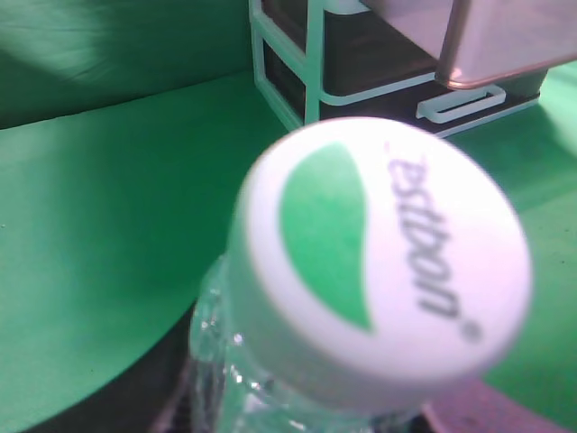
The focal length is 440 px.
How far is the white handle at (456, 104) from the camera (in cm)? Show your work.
True size: about 11.1 cm
Endpoints: (416, 117), (503, 90)
Size in pixels = sqrt((503 - 416)^2 + (117 - 90)^2) = 91 px
Distance = focal length * true size / size in pixels = 440 * 11.1 / 91 = 53.7 cm
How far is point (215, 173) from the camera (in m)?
0.522
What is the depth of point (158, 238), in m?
0.455
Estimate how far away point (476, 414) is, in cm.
6.5
